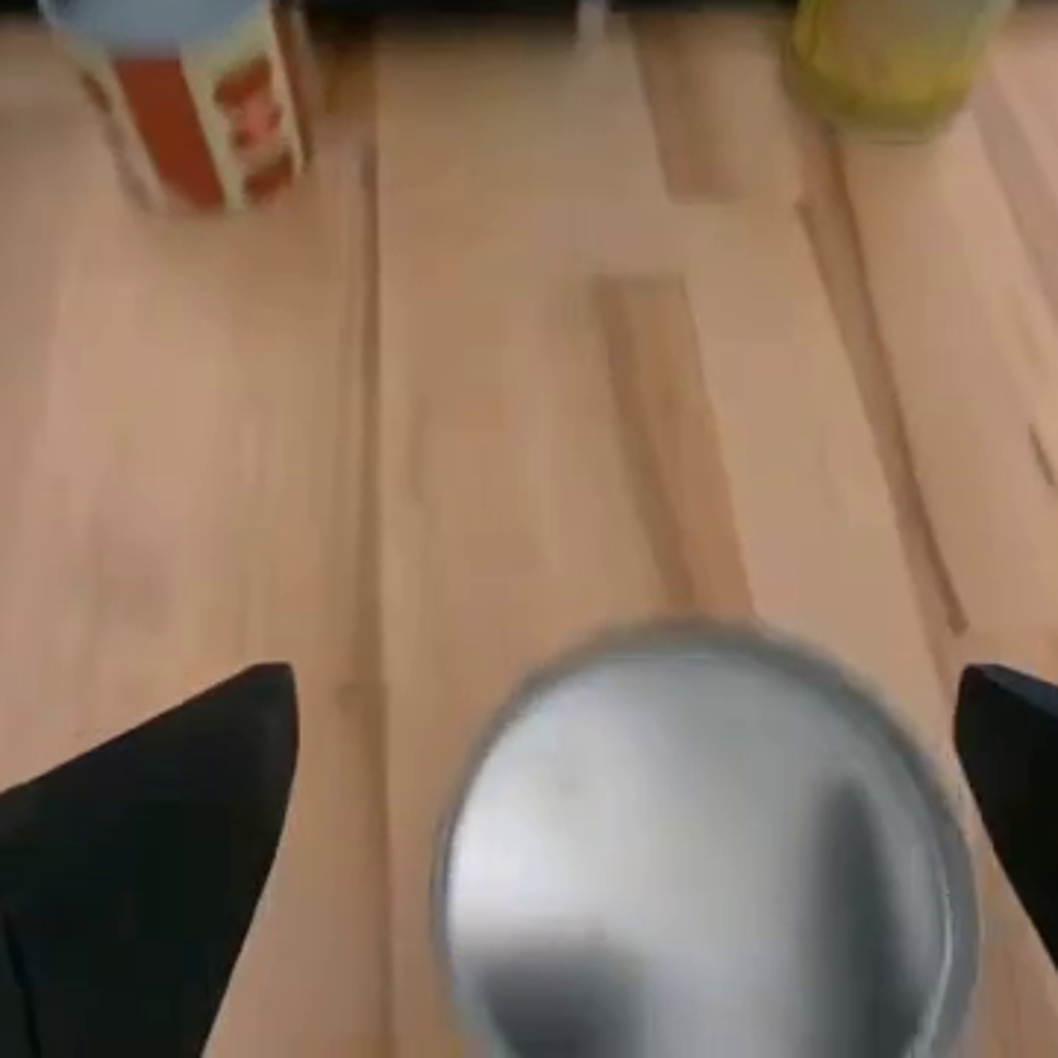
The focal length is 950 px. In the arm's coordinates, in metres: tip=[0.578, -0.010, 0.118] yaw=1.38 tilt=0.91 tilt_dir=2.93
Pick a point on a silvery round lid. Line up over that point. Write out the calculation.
Silvery round lid: pixel (703, 839)
Spot straight below the gripper: (630, 744)
Offset right in the image ≈ 0.008 m
Offset up in the image ≈ -0.012 m
Image right, in the arm's axes = (cos(yaw), sin(yaw)) = (cos(1.38), sin(1.38)) = (0.190, 0.982)
Image up, in the arm's axes = (-sin(yaw), cos(yaw)) = (-0.982, 0.190)
Move = offset right × image right + offset up × image up = 0.008 × (0.190, 0.982) + (-0.012) × (-0.982, 0.190) = (0.013, 0.006) m
Target = tip + move = (0.578, -0.010) + (0.013, 0.006) = (0.591, -0.004) m
Length of the move = √(0.013² + 0.006²) = 0.014 m
Lined up already (within 0.02 m)? 0.014 < 0.02, so yes
